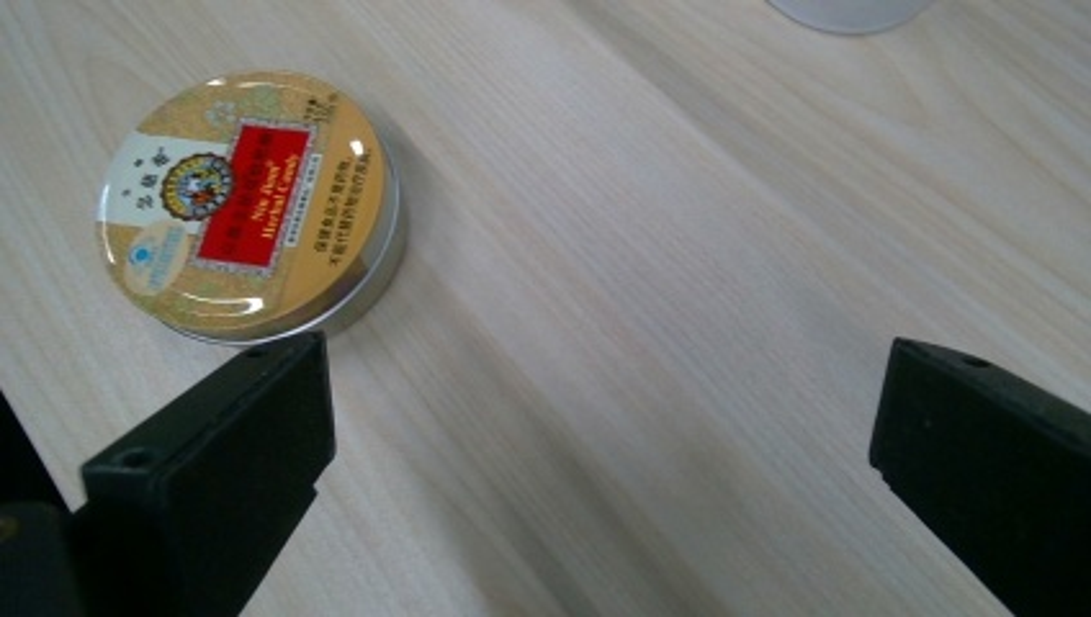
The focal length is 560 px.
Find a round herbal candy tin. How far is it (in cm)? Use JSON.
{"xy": [250, 222], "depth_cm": 13.1}
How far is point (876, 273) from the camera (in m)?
0.146
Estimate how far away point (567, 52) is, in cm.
16.8
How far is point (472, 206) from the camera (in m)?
0.155
